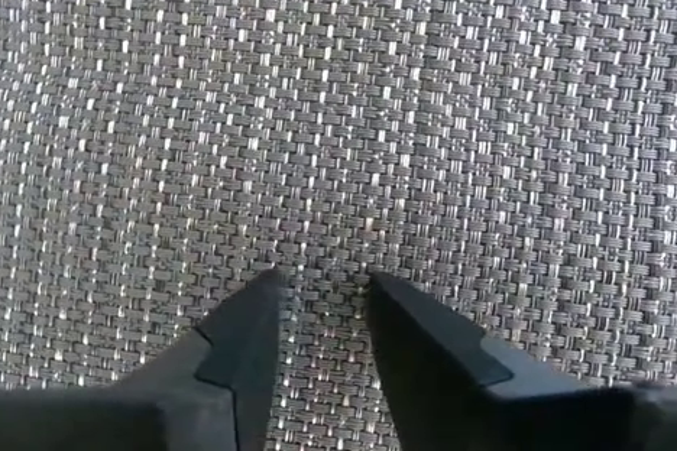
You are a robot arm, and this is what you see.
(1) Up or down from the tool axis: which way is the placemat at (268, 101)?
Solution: Up.
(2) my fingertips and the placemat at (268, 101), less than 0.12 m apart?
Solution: Yes.
